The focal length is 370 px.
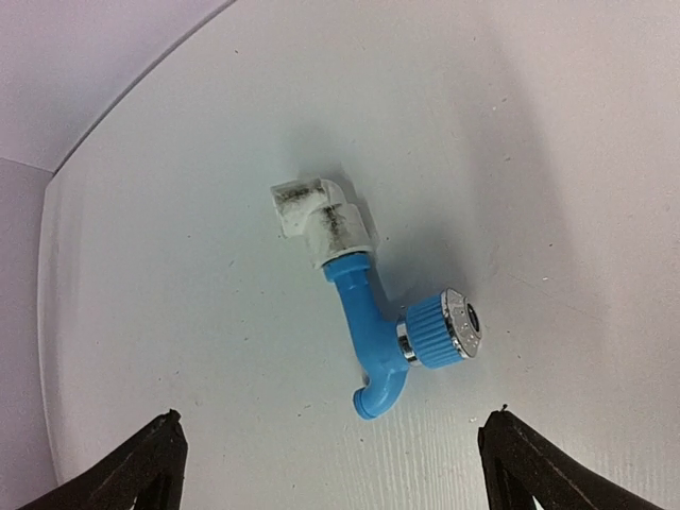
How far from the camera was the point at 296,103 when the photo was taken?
0.285m

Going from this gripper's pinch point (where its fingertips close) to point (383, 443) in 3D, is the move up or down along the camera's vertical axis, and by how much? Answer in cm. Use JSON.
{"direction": "down", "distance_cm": 6.8}

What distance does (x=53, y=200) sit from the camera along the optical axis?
2.012 feet

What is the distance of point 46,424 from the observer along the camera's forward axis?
1.777ft

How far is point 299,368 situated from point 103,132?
0.528m

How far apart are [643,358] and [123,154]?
0.583 m

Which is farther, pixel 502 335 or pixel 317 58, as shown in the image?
pixel 317 58

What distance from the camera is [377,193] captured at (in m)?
0.237

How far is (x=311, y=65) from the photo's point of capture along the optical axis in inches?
11.17

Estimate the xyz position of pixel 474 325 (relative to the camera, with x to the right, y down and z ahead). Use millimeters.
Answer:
(75, 37, 181)

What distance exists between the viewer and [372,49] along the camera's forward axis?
0.838ft

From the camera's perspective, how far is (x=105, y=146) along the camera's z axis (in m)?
0.490

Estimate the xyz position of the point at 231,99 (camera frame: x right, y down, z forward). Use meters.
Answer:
(-0.100, -0.155, 0.331)

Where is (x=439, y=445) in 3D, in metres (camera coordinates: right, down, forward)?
(0.064, 0.113, 0.193)

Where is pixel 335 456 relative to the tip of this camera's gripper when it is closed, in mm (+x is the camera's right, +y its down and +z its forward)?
(0, 85, 131)

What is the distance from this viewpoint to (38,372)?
0.568 meters

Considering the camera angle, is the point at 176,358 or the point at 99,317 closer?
the point at 176,358

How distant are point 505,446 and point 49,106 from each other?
2.528ft

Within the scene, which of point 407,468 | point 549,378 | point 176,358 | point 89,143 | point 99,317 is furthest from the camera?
point 89,143

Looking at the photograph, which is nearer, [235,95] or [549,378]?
[549,378]

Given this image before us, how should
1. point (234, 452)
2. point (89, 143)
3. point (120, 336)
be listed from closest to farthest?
point (234, 452) → point (120, 336) → point (89, 143)

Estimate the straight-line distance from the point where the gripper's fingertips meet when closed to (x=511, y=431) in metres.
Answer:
0.047

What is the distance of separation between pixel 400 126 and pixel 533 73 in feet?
0.324

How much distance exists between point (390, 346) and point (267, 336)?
111 millimetres

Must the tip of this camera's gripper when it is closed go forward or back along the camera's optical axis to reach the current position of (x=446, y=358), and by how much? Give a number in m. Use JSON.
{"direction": "forward", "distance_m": 0.076}

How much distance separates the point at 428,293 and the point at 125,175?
0.415 m

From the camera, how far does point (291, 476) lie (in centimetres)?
23.9
